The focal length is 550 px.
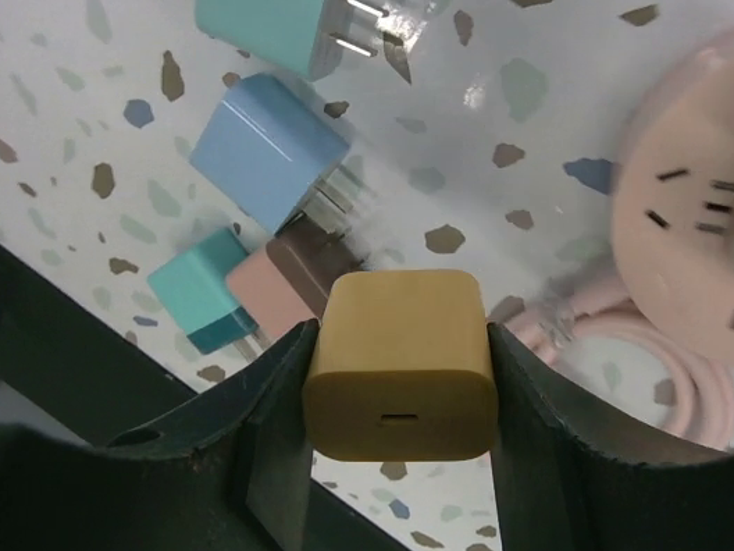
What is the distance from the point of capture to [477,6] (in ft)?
0.549

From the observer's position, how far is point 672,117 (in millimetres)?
137

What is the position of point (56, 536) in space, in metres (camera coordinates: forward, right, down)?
(0.043, -0.024, 0.020)

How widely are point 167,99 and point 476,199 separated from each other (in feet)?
0.436

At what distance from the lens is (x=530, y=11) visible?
162 mm

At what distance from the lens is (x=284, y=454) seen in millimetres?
102

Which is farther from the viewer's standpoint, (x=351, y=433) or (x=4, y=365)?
(x=4, y=365)

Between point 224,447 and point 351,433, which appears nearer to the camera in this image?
point 224,447

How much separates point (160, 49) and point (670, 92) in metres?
0.185

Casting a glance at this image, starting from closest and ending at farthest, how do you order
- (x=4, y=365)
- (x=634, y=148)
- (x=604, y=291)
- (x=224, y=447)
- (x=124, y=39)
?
(x=224, y=447)
(x=634, y=148)
(x=604, y=291)
(x=124, y=39)
(x=4, y=365)

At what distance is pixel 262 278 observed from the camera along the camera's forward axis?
22.1cm

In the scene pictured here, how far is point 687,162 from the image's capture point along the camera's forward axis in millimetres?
139

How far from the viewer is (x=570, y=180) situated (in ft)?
0.598

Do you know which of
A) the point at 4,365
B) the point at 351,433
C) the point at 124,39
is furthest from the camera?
the point at 4,365

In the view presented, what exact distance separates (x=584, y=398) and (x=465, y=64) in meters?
0.125

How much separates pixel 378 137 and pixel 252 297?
0.273ft

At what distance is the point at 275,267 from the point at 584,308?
116mm

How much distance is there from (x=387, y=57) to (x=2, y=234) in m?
0.251

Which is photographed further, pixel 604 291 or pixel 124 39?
pixel 124 39

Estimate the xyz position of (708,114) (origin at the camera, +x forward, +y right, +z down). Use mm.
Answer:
(132, 87, -41)

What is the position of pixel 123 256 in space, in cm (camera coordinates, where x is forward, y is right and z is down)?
(28.7, -12.4, -1.0)

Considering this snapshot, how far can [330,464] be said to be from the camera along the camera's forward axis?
1.010 feet

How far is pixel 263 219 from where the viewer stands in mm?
206
